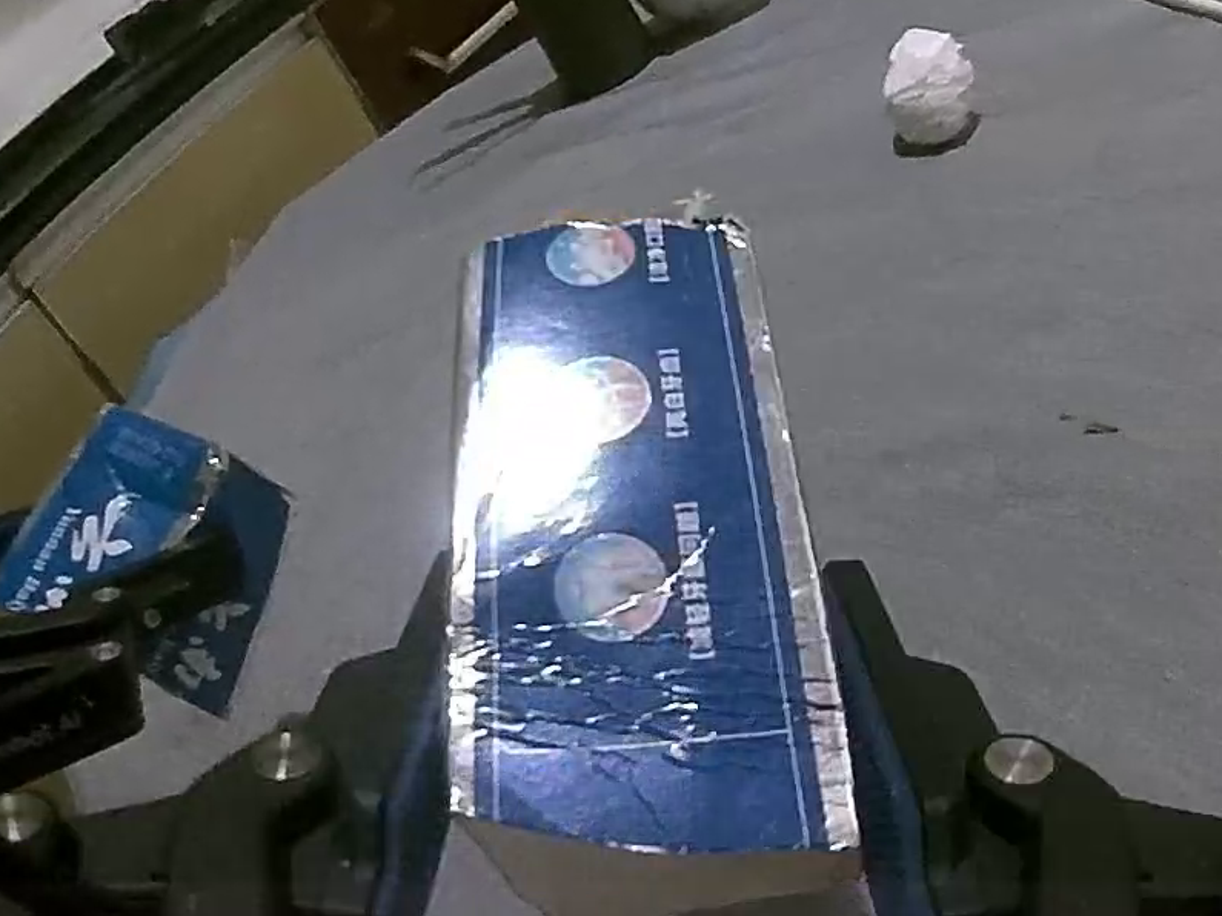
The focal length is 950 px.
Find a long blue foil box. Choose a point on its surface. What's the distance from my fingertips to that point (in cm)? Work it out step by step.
Where the fingertips would meet: at (646, 586), depth ≈ 12.9 cm
Long blue foil box: at (632, 540), depth ≈ 11.2 cm
Ahead = object depth - fingertip depth = 11.2 - 12.9 = -1.7 cm
Right of the fingertips ≈ -0.2 cm
Down from the fingertips ≈ -1.1 cm
Straight-line distance = √(ahead² + right² + down²) = √((-1.7)² + (-0.2)² + (-1.1)²) = 2.0 cm
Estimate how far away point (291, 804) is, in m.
0.072
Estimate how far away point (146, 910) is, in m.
0.062
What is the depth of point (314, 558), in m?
0.383
